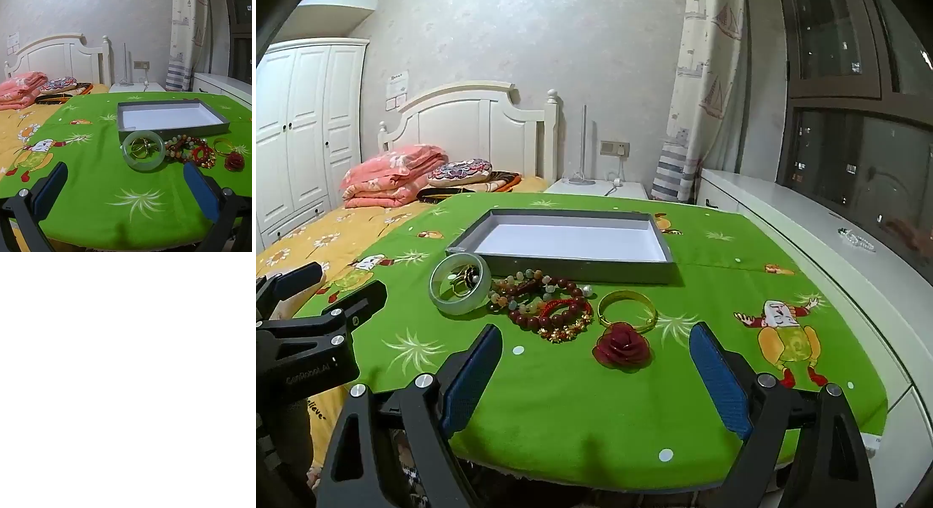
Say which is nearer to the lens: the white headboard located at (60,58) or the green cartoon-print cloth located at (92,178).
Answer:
green cartoon-print cloth
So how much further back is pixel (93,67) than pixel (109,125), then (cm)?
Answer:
106.0
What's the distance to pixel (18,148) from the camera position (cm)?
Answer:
53.9
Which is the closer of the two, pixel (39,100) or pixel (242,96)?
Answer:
pixel (242,96)
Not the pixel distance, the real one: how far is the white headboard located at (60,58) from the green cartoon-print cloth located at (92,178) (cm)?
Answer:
159.8
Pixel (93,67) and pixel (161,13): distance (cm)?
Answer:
101.1
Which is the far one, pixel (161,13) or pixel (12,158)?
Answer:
pixel (161,13)
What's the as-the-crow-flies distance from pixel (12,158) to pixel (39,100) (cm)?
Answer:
81.4
